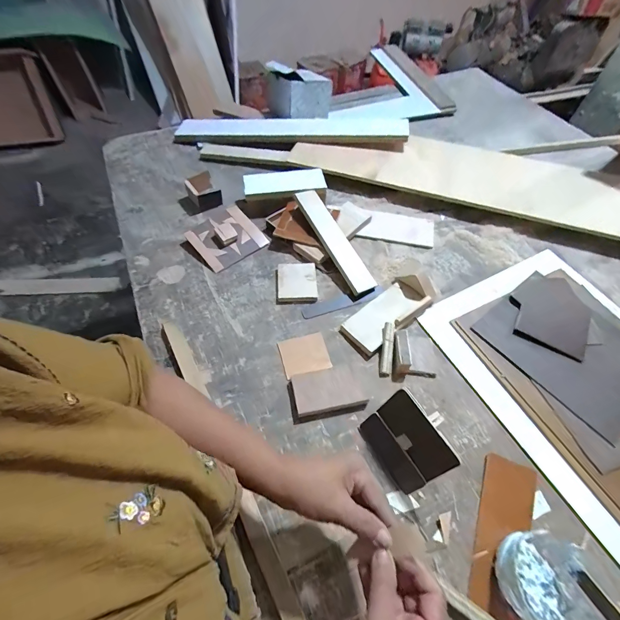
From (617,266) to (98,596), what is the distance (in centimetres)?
87.1

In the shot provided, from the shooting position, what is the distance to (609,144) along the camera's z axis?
0.870 m

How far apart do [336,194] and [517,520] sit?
63.3 centimetres

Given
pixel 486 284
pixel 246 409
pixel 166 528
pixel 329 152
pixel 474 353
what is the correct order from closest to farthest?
pixel 166 528, pixel 246 409, pixel 474 353, pixel 486 284, pixel 329 152

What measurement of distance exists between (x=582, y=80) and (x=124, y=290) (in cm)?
210.2

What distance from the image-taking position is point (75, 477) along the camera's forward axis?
0.189 meters

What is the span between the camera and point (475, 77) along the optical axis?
1.049 meters

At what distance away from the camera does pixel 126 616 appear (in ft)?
0.584

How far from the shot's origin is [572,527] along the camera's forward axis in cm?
41.4

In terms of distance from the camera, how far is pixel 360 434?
474 millimetres

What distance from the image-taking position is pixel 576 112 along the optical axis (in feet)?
4.264

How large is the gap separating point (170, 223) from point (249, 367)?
0.373 m

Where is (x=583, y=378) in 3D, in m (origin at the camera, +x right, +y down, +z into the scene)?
(0.413, 0.103, 0.507)

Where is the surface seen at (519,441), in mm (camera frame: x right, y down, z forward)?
(293, 185, 470)

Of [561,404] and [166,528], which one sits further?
[561,404]

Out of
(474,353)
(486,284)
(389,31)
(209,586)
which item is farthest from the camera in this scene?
(389,31)

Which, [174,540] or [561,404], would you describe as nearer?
[174,540]

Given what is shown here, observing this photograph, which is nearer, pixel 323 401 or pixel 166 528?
pixel 166 528

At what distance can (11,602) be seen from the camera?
140mm

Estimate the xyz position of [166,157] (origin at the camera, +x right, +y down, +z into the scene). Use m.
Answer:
(-0.359, -0.382, 0.840)

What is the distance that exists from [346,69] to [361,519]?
2.639 meters

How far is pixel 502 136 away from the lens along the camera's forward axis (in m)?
0.898

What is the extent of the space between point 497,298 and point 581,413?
21.1cm
